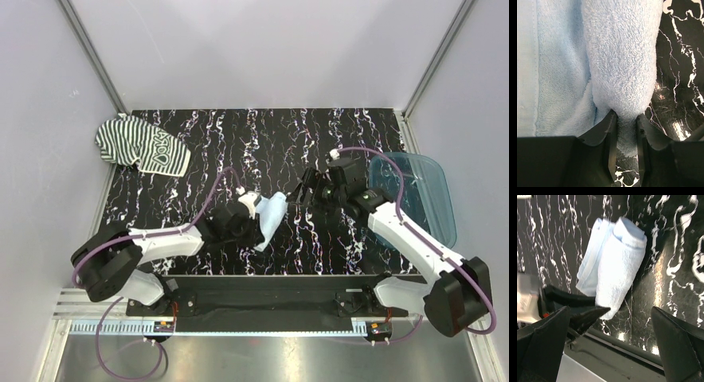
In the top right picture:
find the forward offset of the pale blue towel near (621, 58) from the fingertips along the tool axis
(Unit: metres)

0.010 m

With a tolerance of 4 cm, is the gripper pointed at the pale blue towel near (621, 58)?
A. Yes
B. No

B. No

